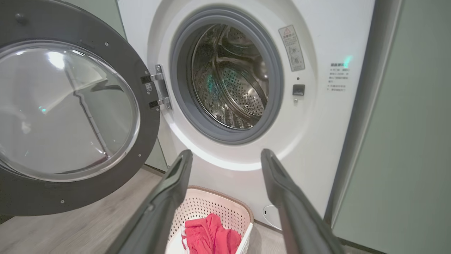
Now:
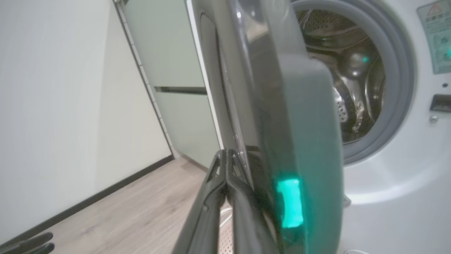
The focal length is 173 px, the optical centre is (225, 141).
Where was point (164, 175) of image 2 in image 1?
hidden
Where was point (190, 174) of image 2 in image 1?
hidden
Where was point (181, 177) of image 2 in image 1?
hidden
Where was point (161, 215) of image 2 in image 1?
[99, 216]
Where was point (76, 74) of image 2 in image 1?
out of view
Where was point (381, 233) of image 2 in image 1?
hidden
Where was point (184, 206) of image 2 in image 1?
[125, 204]
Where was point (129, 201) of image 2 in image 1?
hidden
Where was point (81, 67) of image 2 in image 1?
out of view
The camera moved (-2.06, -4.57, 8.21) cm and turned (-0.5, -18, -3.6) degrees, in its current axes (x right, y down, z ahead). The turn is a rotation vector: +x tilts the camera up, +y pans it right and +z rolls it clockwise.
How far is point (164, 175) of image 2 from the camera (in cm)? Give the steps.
Same point in image 1: hidden, so can't triangulate
Depth ≈ 108.9 cm
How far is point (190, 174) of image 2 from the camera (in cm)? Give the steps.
Same point in image 1: hidden, so can't triangulate
Depth ≈ 105.1 cm
